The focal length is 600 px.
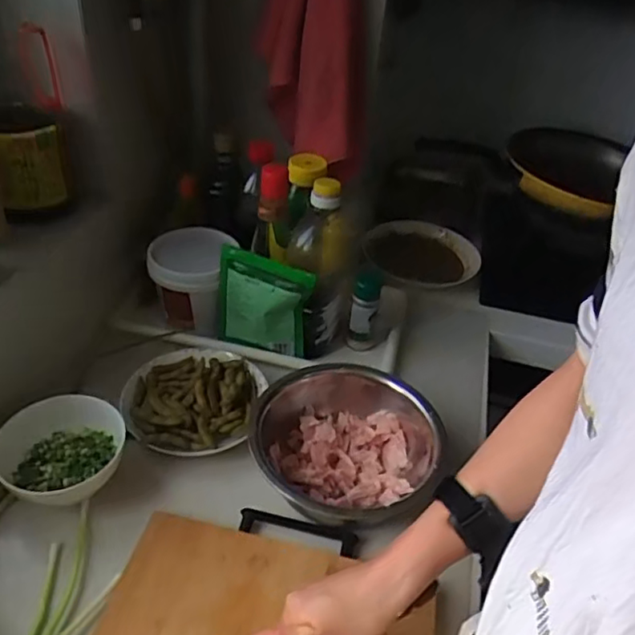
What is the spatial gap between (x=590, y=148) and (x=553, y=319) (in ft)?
1.224

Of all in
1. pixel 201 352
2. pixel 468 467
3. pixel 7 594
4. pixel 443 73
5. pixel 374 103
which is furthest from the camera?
pixel 443 73

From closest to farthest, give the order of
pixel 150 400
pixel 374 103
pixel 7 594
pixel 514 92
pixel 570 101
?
pixel 7 594 < pixel 150 400 < pixel 374 103 < pixel 514 92 < pixel 570 101

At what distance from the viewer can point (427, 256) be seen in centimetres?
108.1

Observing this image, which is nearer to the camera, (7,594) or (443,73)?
(7,594)

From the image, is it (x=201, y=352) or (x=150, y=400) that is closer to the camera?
(x=150, y=400)

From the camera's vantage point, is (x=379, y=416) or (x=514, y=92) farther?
(x=514, y=92)

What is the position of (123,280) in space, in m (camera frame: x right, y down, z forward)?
(-0.293, -0.056, 0.903)

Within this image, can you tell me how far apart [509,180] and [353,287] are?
2.037ft

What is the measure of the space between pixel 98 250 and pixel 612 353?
74.2 cm

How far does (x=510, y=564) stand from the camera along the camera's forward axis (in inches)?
12.39

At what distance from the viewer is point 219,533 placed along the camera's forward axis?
2.013ft

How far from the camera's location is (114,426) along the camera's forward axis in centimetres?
67.2

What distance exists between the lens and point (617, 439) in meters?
0.253

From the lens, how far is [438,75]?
3.639 ft

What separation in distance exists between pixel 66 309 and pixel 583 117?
1324 millimetres

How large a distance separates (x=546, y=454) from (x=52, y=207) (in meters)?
0.679

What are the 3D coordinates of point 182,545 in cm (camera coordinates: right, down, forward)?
(-13.5, 22.8, 59.5)

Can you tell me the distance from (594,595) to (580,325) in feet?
0.664

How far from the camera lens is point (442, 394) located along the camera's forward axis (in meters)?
0.851

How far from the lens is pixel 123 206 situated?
889mm

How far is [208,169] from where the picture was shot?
33.86 inches

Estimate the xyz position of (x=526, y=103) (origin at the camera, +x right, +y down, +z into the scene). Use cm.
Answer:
(48.1, -49.2, 137.3)
